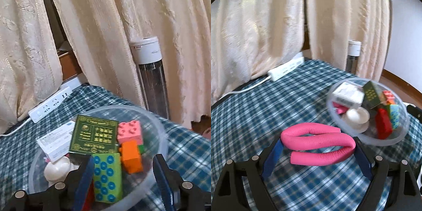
<question>What's the camera depth reading for the tall white-capped cylinder at pixel 151,77, in mm? Digits only.</question>
<answer>589</answer>
<question>how far away is the surface at 81,150 from the camera in this shot
Report lengths in mm. Digits only.</question>
<answer>178</answer>
<question>Taking the surface at 138,147 as the reference, how far behind it is the surface at 123,71 in depth, in mm? Digits only.</question>
<answer>350</answer>
<question>Camera-wise, the surface at 62,177 or the surface at 108,99, which is closer?</question>
<answer>surface at 62,177</answer>
<question>Depth comparison between the surface at 133,131 and the surface at 163,5: which is farther?</question>
<answer>surface at 163,5</answer>
